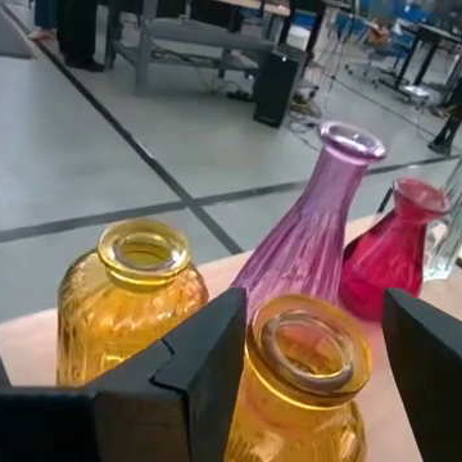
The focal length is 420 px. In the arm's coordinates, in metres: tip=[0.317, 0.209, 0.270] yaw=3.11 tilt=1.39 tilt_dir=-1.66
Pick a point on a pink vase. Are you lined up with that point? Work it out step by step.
Pink vase: pixel (295, 262)
Where the gripper would land, going straight down: (311, 327)
Gap right in the image ~ 0.012 m, after correcting for the viewing angle (in raw pixels, the point is left of the landing spot)
Gap up in the image ~ 0.098 m
Image right, in the arm's axes = (cos(yaw), sin(yaw)) = (cos(3.11), sin(3.11)) = (-1.000, 0.032)
Image up, in the arm's axes = (-sin(yaw), cos(yaw)) = (-0.032, -1.000)
Move = gap right * image right + gap up * image up = 0.012 * (-1.000, 0.032) + 0.098 * (-0.032, -1.000) = (-0.015, -0.098) m
Goal = tip + move = (0.317, 0.209) + (-0.015, -0.098) = (0.302, 0.111) m
Distance to move = sqrt((-0.015)**2 + (-0.098)**2) = 0.099 m
Lined up (within 0.02 m)? 0.099 >= 0.02, so no
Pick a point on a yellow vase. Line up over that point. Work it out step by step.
Yellow vase: pixel (132, 288)
Where the gripper would land, going straight down: (311, 327)
Gap right in the image ~ -0.056 m
Gap up in the image ~ 0.038 m
Image right, in the arm's axes = (cos(yaw), sin(yaw)) = (cos(3.11), sin(3.11)) = (-1.000, 0.032)
Image up, in the arm's axes = (-sin(yaw), cos(yaw)) = (-0.032, -1.000)
Move = gap right * image right + gap up * image up = -0.056 * (-1.000, 0.032) + 0.038 * (-0.032, -1.000) = (0.055, -0.040) m
Goal = tip + move = (0.317, 0.209) + (0.055, -0.040) = (0.372, 0.169) m
Distance to move = sqrt(0.055**2 + (-0.040)**2) = 0.068 m
Lined up already (within 0.02 m)? 0.068 >= 0.02, so no
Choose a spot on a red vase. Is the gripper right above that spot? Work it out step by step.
Red vase: pixel (384, 256)
Where the gripper would land, going straight down: (311, 327)
Gap right in the image ~ 0.086 m
Gap up in the image ~ 0.165 m
Image right, in the arm's axes = (cos(yaw), sin(yaw)) = (cos(3.11), sin(3.11)) = (-1.000, 0.032)
Image up, in the arm's axes = (-sin(yaw), cos(yaw)) = (-0.032, -1.000)
Move = gap right * image right + gap up * image up = 0.086 * (-1.000, 0.032) + 0.165 * (-0.032, -1.000) = (-0.091, -0.162) m
Goal = tip + move = (0.317, 0.209) + (-0.091, -0.162) = (0.226, 0.047) m
Distance to move = sqrt((-0.091)**2 + (-0.162)**2) = 0.186 m
Lined up (within 0.02 m)? 0.186 >= 0.02, so no
